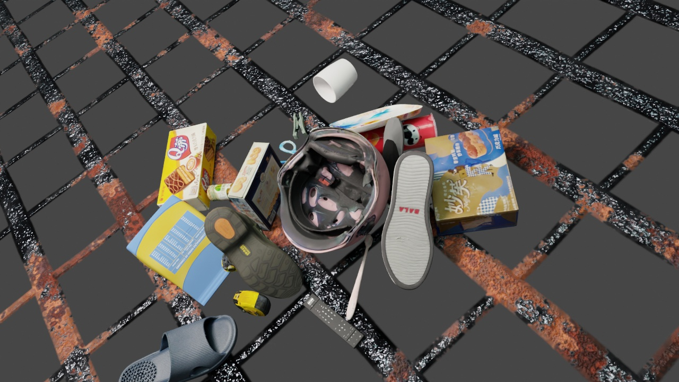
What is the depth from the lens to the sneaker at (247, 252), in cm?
99.9
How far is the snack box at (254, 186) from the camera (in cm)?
107.0
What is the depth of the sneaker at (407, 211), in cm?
95.3
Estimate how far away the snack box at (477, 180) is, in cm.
98.9
